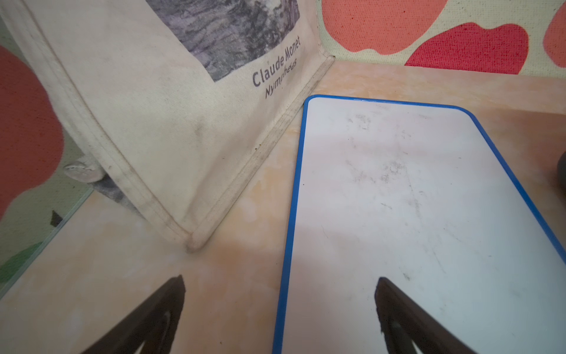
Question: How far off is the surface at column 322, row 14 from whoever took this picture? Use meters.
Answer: 0.336m

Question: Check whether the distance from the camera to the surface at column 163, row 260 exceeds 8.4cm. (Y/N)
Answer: Y

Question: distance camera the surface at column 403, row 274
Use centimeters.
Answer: 14.4cm

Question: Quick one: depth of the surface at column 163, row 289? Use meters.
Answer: 0.082m

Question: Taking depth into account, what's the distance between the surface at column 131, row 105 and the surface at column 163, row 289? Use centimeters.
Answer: 12.1cm

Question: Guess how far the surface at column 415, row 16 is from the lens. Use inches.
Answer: 12.3in

